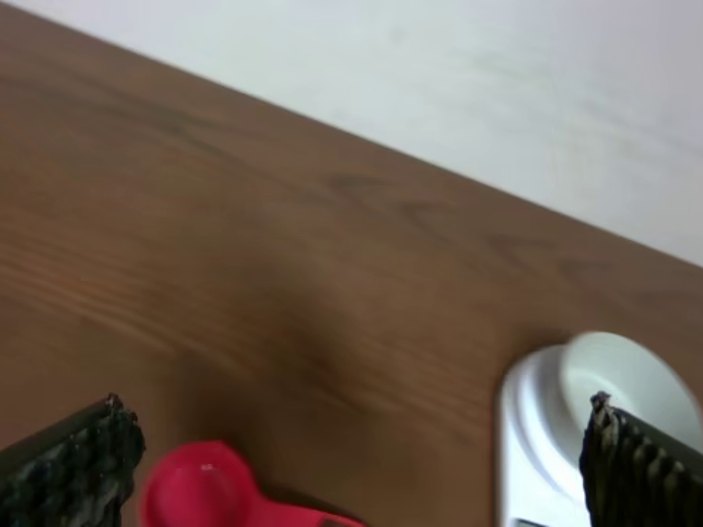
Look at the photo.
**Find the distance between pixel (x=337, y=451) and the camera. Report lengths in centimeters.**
34.9 centimeters

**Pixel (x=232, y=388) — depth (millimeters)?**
356 millimeters

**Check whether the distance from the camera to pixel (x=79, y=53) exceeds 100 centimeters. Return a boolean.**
false

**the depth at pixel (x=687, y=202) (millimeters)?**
578 millimeters

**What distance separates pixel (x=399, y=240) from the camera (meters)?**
0.502 meters

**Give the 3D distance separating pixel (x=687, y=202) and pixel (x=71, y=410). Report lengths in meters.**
0.683 meters

